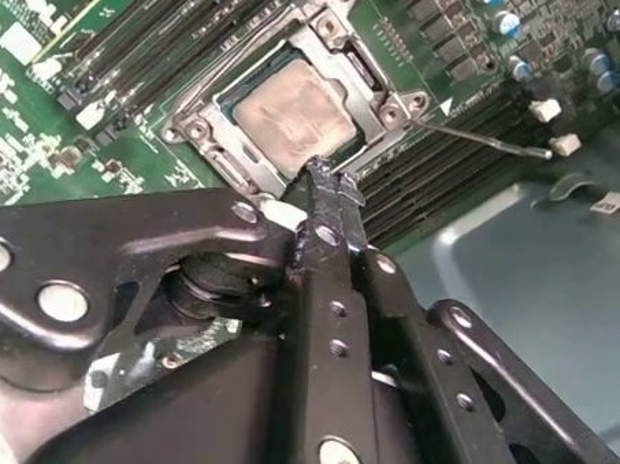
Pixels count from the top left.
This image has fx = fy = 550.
The image puts the spot at pixel <434, 103> at a depth of 23.9 cm.
Relative to the camera, the spot at pixel <210, 375> sits at a depth of 7.4 cm.
The nearer to the camera, of the spot at pixel <216, 214> and the spot at pixel <344, 25>, is the spot at pixel <216, 214>.
Checking the spot at pixel <598, 119> against the spot at pixel <600, 315>, the farther from the camera turns out to be the spot at pixel <598, 119>.
From the viewpoint of this photo, the spot at pixel <392, 103> is 23.3 cm away.
